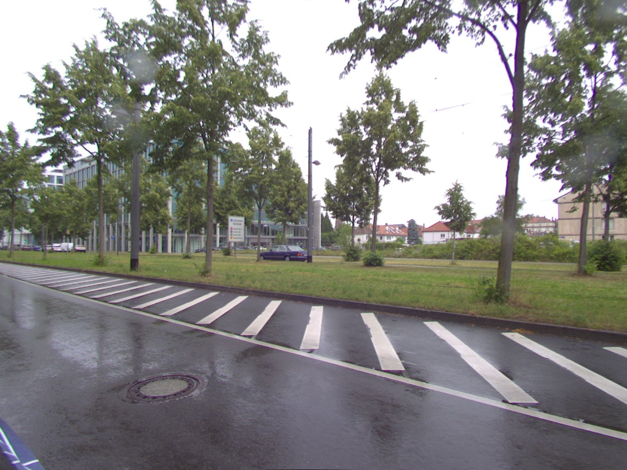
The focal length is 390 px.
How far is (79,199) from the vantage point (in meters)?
54.1

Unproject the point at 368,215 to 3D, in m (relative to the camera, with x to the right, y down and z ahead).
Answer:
(5.33, -1.88, 37.96)

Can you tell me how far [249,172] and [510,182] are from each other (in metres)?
21.3

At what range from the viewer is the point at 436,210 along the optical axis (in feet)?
104

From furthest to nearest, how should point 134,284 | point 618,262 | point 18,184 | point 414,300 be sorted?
1. point 18,184
2. point 618,262
3. point 134,284
4. point 414,300

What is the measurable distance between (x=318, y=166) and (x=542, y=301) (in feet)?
66.9

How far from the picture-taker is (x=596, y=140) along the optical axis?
50.6 feet

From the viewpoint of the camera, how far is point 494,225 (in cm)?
7758

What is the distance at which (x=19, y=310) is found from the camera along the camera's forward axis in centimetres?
877

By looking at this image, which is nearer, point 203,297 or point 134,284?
point 203,297

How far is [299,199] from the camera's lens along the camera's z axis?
43138 mm

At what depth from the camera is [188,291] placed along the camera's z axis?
11864 mm

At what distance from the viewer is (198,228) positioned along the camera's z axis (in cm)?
5803

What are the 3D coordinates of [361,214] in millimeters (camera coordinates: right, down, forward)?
(4597, -1970, 37594)

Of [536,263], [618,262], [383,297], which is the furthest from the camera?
[536,263]

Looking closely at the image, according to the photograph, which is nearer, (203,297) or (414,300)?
(414,300)

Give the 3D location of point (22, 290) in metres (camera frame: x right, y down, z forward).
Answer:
(-9.67, 1.79, 12.92)

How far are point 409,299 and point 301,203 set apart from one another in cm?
3497

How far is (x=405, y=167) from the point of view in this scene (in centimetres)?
2131

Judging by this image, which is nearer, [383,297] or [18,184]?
[383,297]

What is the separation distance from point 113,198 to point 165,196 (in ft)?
19.0

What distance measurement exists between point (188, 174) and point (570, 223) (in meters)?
65.4

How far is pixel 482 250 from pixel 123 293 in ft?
120
